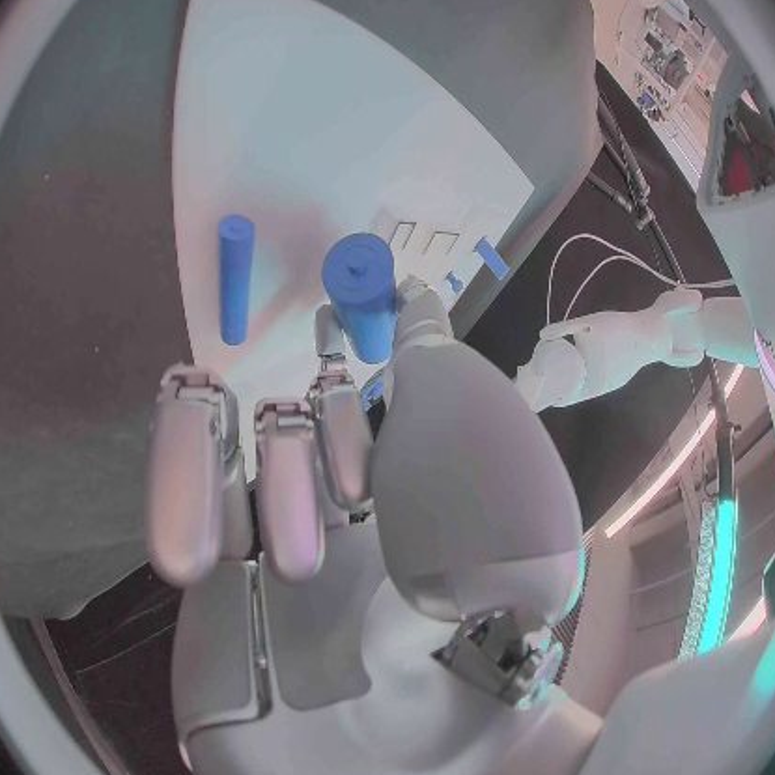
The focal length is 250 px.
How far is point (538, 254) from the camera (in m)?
0.64
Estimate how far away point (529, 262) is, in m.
0.66
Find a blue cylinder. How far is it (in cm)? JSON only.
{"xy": [238, 232], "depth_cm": 7.8}
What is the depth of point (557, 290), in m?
0.64
